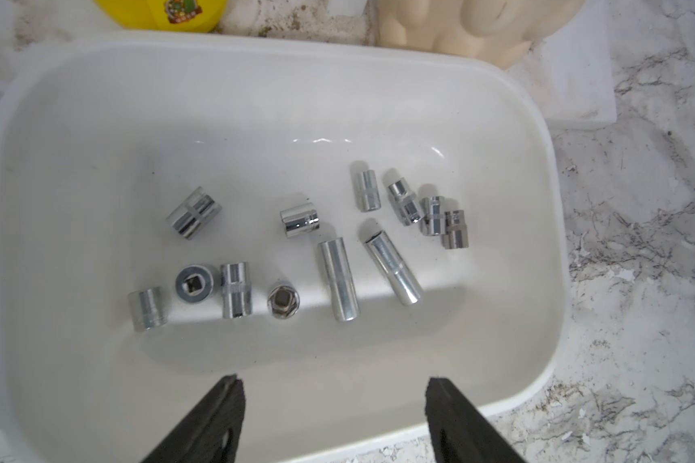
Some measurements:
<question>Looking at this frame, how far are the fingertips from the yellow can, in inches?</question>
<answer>6.8</answer>
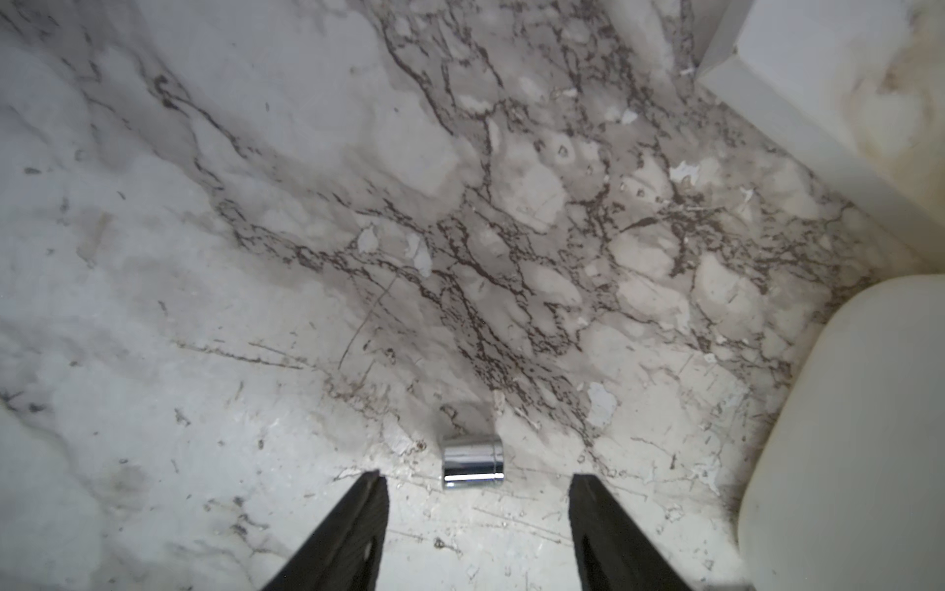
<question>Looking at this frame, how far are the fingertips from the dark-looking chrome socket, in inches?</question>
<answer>0.7</answer>
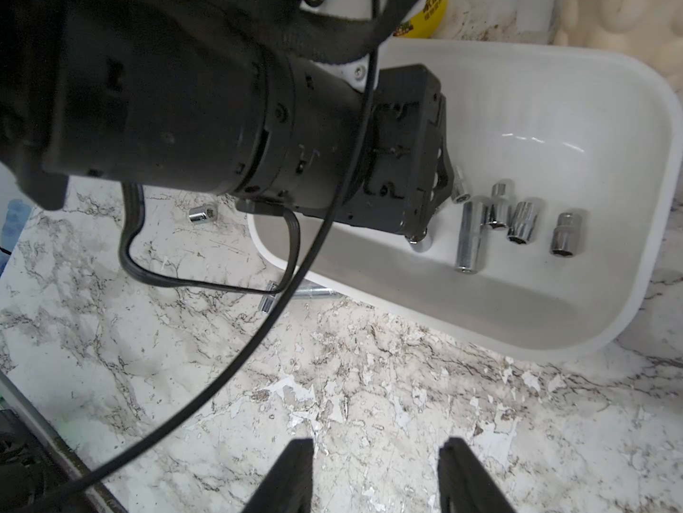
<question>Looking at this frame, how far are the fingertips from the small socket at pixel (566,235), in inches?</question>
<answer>7.4</answer>
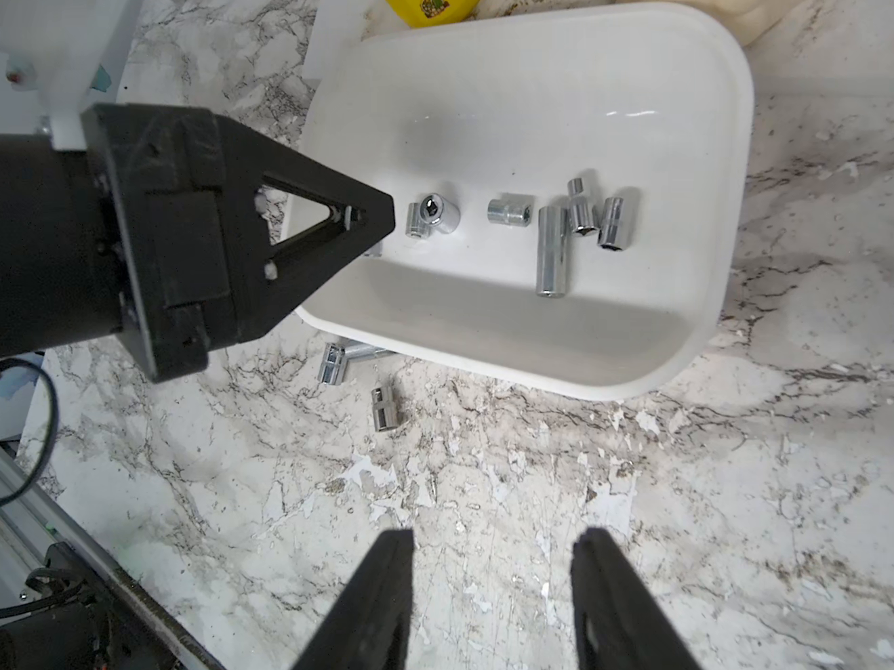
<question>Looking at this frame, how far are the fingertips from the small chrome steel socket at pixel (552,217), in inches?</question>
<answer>7.7</answer>
